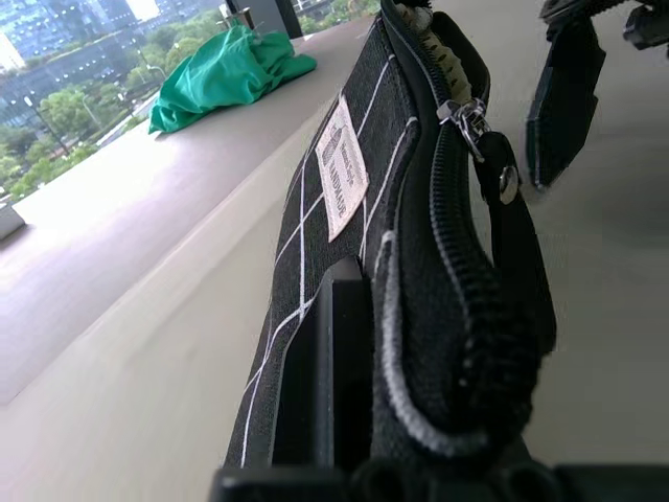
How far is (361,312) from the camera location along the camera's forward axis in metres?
0.081

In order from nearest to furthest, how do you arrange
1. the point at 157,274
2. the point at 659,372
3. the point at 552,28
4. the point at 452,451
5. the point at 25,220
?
the point at 452,451
the point at 659,372
the point at 552,28
the point at 157,274
the point at 25,220

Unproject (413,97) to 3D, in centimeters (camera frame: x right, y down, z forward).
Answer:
(2.1, -4.2, 10.8)

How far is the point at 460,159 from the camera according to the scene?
89mm

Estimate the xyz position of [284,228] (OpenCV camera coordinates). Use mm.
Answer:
(-21, -11, 184)

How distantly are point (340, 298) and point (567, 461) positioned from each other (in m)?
0.071

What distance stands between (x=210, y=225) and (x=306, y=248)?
0.131 meters

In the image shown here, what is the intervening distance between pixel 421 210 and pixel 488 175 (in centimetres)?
2.9

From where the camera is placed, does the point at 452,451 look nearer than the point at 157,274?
Yes

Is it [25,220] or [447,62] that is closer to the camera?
[447,62]

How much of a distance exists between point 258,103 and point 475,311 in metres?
0.464

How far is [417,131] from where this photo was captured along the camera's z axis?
0.319ft

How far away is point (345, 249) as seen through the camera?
0.397ft

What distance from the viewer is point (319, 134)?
0.581 ft

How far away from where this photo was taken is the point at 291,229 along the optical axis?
0.564 ft

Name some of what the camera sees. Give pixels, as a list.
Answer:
- pull cord (509,210)

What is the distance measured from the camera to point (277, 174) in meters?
0.283

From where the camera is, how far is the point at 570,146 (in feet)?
0.501
